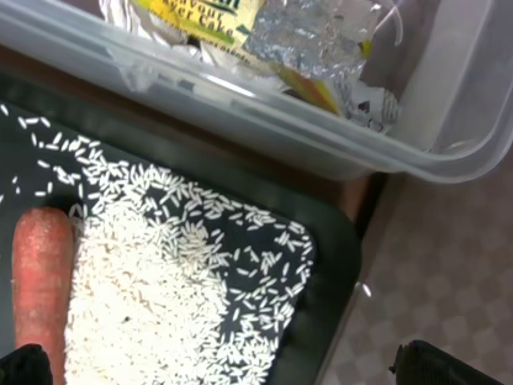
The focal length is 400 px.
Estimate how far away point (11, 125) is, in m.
0.211
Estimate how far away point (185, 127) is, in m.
0.212
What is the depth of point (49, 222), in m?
0.187
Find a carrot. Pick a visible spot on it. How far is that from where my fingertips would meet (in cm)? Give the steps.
Where the fingertips would meet: at (217, 365), depth ≈ 9.5 cm
Carrot: at (43, 247), depth ≈ 18.4 cm
Ahead = object depth − fingertip depth = 18.4 − 9.5 = 8.9 cm
Right of the fingertips ≈ -8.1 cm
Down from the fingertips ≈ -2.2 cm
Total distance = √(ahead² + right² + down²) = √(8.9² + (-8.1)² + (-2.2)²) = 12.2 cm
